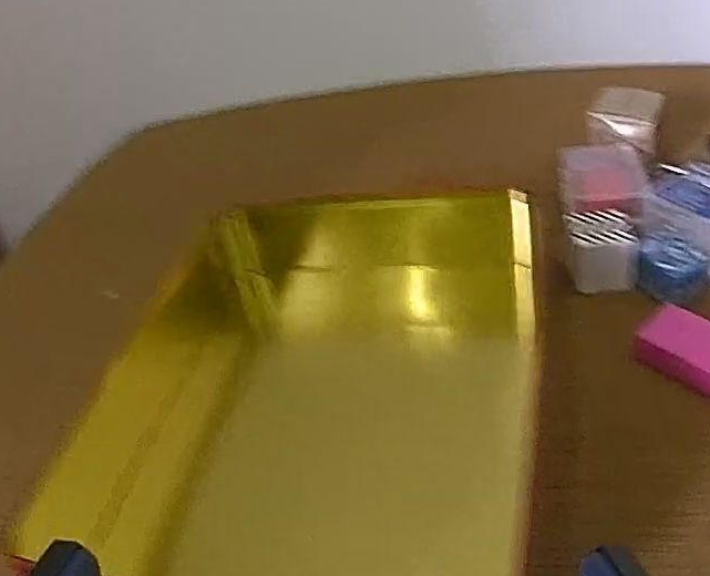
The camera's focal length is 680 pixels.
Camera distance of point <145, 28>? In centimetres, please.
69.9 centimetres.
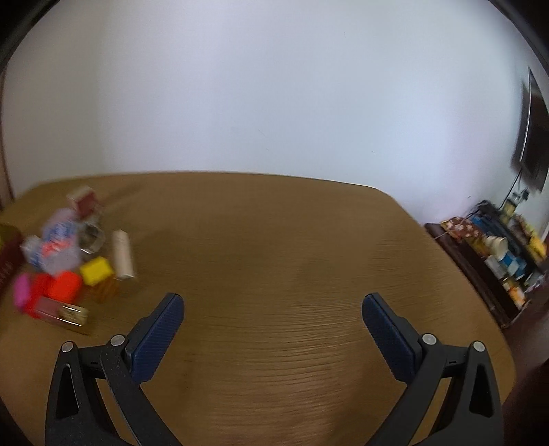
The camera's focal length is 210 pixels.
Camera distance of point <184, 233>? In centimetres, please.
27.1 centimetres.
